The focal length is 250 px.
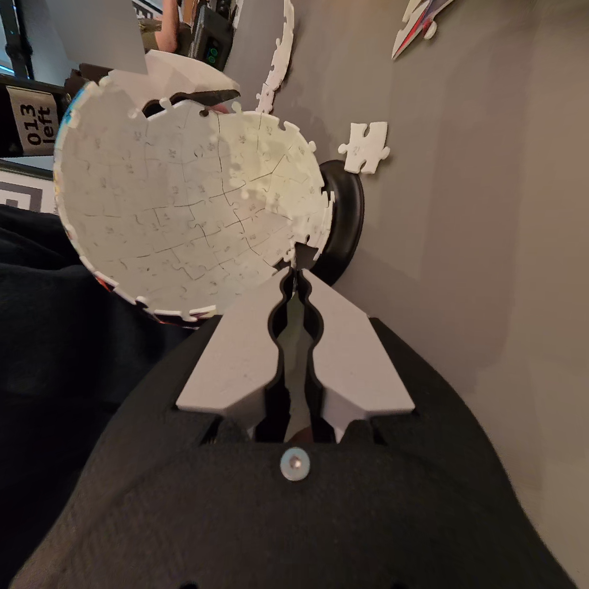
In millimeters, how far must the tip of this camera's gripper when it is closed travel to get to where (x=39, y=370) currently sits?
236

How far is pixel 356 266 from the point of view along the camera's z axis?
14.0 centimetres

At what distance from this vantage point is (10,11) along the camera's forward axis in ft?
7.44

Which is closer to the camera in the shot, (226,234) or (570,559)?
(570,559)

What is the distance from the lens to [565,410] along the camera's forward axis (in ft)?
0.23

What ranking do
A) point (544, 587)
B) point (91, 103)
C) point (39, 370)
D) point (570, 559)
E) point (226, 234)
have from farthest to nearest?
1. point (39, 370)
2. point (226, 234)
3. point (91, 103)
4. point (570, 559)
5. point (544, 587)

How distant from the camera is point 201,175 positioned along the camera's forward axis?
0.16 metres

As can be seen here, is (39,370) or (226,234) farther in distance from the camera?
(39,370)

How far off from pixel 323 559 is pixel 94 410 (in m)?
0.26

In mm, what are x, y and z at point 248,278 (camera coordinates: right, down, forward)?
(-31, -11, 167)

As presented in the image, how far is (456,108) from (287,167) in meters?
0.09

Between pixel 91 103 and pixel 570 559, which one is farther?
pixel 91 103

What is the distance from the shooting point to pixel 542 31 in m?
0.08

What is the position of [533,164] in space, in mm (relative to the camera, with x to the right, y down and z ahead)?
(76, -41, 79)

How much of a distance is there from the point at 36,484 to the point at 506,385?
0.30 m

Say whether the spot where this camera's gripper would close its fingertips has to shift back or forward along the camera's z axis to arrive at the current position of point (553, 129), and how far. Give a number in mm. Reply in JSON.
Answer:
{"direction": "back", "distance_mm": 77}

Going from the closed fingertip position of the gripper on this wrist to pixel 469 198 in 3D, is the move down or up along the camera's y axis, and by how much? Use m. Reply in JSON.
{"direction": "up", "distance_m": 0.021}

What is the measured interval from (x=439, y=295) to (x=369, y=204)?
0.06 m

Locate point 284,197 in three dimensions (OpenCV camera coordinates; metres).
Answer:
(-0.007, -0.067, 0.171)

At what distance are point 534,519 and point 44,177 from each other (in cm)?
91.5

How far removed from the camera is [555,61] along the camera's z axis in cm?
7.6

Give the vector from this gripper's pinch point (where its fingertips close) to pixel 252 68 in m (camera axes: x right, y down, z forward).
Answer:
(-0.056, -0.283, 0.174)

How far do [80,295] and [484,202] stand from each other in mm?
345

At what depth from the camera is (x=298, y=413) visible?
17.3 cm

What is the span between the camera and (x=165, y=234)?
0.15 meters

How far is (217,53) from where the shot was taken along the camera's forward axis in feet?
1.60

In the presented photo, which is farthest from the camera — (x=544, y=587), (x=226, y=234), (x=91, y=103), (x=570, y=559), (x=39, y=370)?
(x=39, y=370)
